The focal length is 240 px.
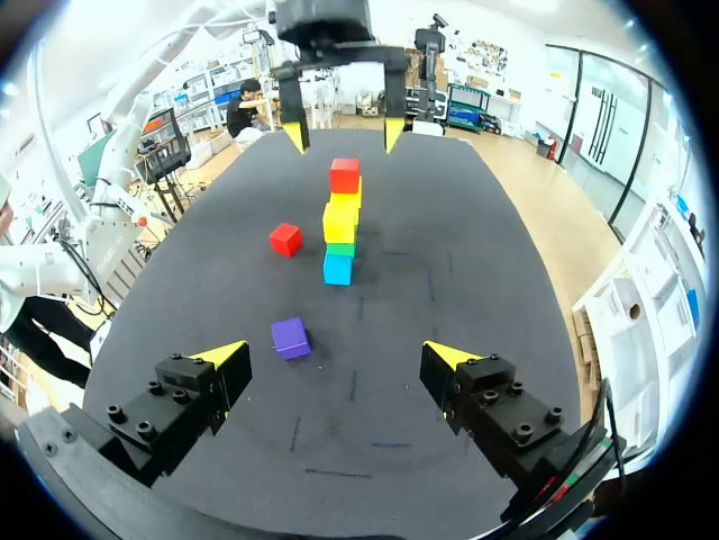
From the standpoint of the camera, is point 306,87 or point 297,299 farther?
point 306,87

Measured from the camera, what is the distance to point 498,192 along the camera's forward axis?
1.357 ft

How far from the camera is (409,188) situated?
16.47 inches

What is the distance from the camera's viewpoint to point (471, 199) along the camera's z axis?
1.291 ft

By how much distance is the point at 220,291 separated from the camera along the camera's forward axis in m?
0.283

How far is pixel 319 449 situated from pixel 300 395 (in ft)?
0.187

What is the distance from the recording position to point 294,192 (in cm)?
42.7

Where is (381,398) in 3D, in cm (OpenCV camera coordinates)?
(3.4, 12.6, 19.3)

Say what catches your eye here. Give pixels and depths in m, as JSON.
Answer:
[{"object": "purple cube", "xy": [289, 335], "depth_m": 0.210}]

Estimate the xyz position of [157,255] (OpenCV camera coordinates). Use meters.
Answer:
(-0.346, -0.013, 0.340)

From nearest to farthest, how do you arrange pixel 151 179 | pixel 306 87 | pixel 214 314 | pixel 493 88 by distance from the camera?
pixel 214 314 → pixel 151 179 → pixel 306 87 → pixel 493 88

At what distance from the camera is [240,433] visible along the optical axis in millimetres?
169

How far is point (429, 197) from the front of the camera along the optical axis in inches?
15.67

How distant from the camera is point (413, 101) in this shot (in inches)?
109.39

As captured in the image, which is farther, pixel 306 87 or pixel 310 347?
pixel 306 87

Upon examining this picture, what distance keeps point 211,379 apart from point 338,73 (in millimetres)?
4342

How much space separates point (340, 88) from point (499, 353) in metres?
4.324

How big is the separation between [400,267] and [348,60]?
244 mm
